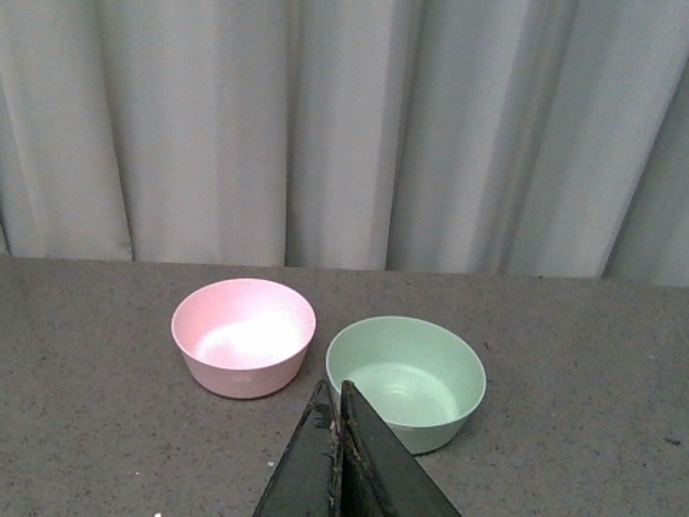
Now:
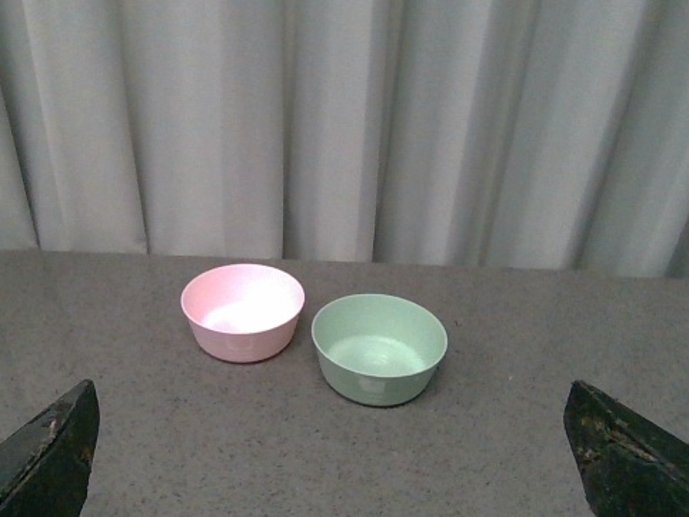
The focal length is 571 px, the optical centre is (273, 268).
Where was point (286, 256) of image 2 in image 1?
[289, 262]
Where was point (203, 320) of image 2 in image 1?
[198, 351]
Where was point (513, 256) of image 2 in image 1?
[540, 261]
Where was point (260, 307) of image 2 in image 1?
[263, 328]
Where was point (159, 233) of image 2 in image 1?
[145, 238]
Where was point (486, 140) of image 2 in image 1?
[517, 134]
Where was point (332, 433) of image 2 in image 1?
hidden
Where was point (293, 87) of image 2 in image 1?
[299, 73]
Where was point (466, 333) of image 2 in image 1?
[499, 358]
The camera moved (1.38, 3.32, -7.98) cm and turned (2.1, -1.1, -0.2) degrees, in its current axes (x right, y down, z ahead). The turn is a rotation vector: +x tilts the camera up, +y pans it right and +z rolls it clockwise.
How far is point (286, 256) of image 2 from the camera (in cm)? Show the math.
Match in image 1: (289, 262)
Lens distortion: small
With the camera's turn undone = (289, 262) rotated by (-2.1, 1.1, 0.2) degrees = (300, 283)
Shift in y = 283 - 256 = 27 px
Pixels from centre = 283 - 268 = 15 px
Depth = (focal length · move down - pixels from centre · move ahead) / shift = (571 · 3.32 - 15 · (-7.98)) / 27 = (1895.72 - (-119.7)) / 27 = 2015.42 / 27 = 74.6 cm
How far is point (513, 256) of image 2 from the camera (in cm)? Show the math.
Match in image 1: (540, 261)
Lens distortion: small
With the camera's turn undone = (540, 261) rotated by (-2.1, 1.1, 0.2) degrees = (554, 283)
Shift in x = 554 - 513 = 41 px
Pixels from centre = 554 - 273 = 281 px
Depth = (focal length · move right - pixels from centre · move ahead) / shift = (571 · 1.38 - 281 · (-7.98)) / 41 = (787.98 - (-2242.38)) / 41 = 3030.36 / 41 = 73.9 cm
